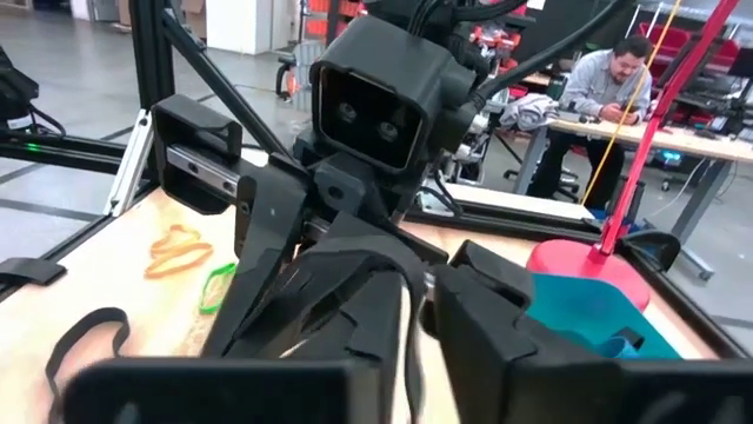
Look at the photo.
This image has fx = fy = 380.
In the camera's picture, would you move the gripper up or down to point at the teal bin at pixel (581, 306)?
down
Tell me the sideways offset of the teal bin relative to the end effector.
right by 8 inches
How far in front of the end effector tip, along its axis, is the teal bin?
10 inches
